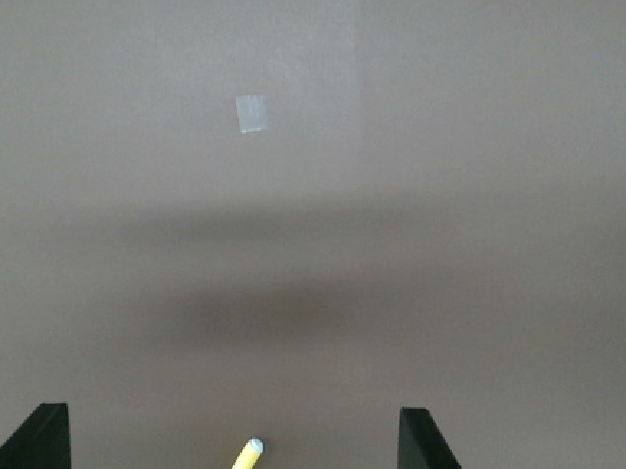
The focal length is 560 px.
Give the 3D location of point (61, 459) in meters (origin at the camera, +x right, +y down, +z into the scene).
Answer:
(-0.066, 0.059, 0.144)

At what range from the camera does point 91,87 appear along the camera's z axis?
44.7 centimetres

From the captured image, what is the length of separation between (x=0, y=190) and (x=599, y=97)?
1.691ft

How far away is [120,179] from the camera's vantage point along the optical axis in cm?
46.5

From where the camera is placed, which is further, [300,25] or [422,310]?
[422,310]

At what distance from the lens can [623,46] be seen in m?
0.472

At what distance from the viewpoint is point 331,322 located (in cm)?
50.4

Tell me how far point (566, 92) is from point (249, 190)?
0.278 metres

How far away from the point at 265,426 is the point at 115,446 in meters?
0.141

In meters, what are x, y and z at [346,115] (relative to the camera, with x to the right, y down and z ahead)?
(0.027, -0.100, 0.468)

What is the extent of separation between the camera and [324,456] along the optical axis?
1.741ft

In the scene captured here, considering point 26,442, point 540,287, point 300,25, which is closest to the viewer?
point 26,442

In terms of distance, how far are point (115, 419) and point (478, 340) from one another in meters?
0.339

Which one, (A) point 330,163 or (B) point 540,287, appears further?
(B) point 540,287

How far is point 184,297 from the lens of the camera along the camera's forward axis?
0.490 metres

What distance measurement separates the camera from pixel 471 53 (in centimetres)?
46.4

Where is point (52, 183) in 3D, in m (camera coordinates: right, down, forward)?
(-0.224, -0.044, 0.461)

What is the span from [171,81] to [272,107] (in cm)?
8.7

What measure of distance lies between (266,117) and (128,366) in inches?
10.05

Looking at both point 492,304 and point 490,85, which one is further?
point 492,304

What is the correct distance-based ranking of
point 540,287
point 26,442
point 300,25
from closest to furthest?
point 26,442
point 300,25
point 540,287

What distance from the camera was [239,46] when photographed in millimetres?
450

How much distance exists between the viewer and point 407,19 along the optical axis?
1.493 feet
